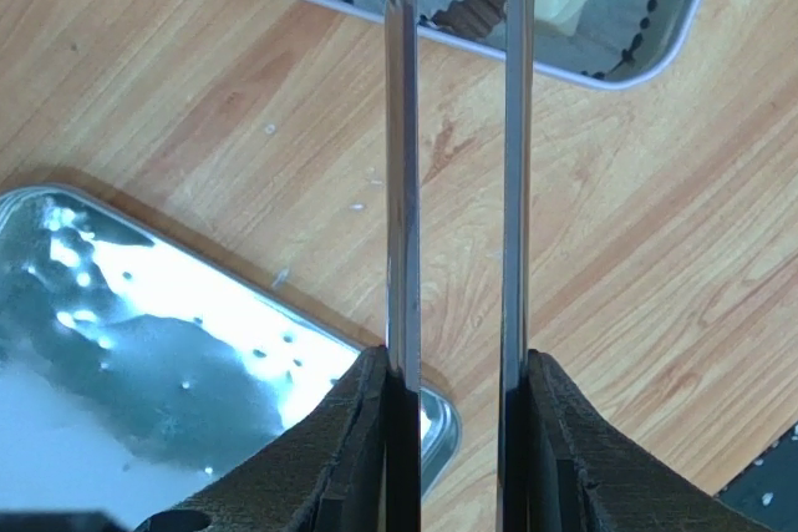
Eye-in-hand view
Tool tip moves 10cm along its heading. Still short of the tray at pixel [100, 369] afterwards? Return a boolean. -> false
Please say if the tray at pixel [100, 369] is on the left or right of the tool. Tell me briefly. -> Left!
